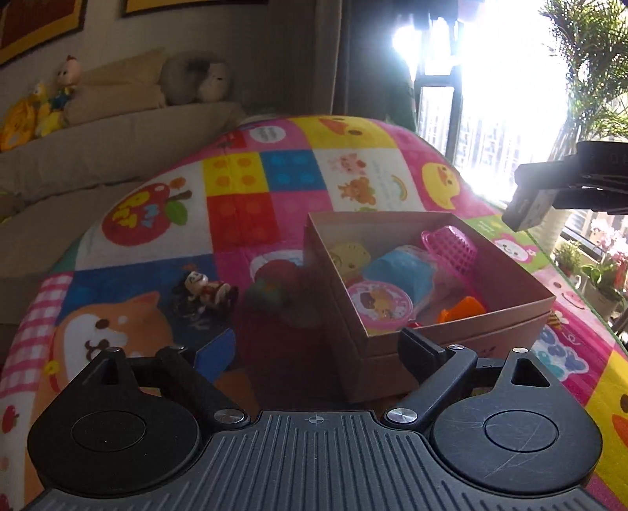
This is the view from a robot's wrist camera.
Which object, the point at (x=345, y=158) or the point at (x=203, y=140), has more distance to the camera? Answer in a sentence. -> The more distant is the point at (x=203, y=140).
The point at (x=393, y=59) or the point at (x=292, y=285), which one's closer? Answer in a sentence. -> The point at (x=292, y=285) is nearer.
I want the depth gap: how far behind the point at (x=148, y=228) is the point at (x=333, y=85)? Tell me briefly. -> Estimated 405mm.
Compute the depth of the point at (x=175, y=120) in camera coordinates. Tell me briefly. -> Around 937mm.
How far apart are the point at (x=148, y=228) and the point at (x=345, y=158) in real space, point to point? Tell me briefly. -> Around 361mm, point to point.
